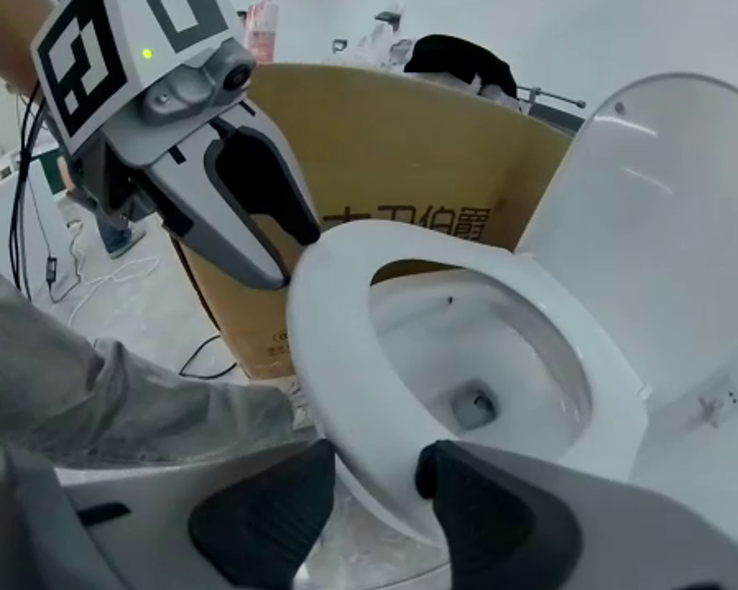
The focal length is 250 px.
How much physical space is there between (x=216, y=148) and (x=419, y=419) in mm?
172

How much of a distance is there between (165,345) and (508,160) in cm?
109.5

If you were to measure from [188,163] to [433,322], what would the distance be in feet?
1.267

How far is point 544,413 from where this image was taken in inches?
12.77

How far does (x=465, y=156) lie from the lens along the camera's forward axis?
382mm

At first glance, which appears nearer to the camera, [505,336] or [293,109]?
[293,109]

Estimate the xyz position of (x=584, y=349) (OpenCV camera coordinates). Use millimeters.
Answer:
(298, 69, 270)

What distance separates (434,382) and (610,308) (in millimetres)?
321

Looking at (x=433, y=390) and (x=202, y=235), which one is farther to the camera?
(x=433, y=390)

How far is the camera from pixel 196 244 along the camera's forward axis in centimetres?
11.2

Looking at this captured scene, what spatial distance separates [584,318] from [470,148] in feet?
1.072

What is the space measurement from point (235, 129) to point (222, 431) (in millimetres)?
372

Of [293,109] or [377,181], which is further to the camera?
[377,181]

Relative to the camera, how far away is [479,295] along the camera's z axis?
15.19 inches

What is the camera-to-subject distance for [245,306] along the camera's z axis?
1.492 ft

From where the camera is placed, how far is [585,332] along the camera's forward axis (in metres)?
0.285

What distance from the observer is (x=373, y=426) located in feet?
0.335

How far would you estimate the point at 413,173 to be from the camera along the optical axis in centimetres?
38.0

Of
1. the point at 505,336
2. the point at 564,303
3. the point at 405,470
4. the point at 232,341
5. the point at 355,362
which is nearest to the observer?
the point at 405,470

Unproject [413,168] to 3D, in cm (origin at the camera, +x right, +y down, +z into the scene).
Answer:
(6.8, -20.3, 37.4)

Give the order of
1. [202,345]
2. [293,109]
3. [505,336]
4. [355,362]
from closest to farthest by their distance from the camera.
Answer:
[355,362], [293,109], [505,336], [202,345]

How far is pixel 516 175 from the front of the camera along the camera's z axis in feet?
1.419

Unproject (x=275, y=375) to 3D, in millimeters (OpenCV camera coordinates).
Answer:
(-257, 214, 630)
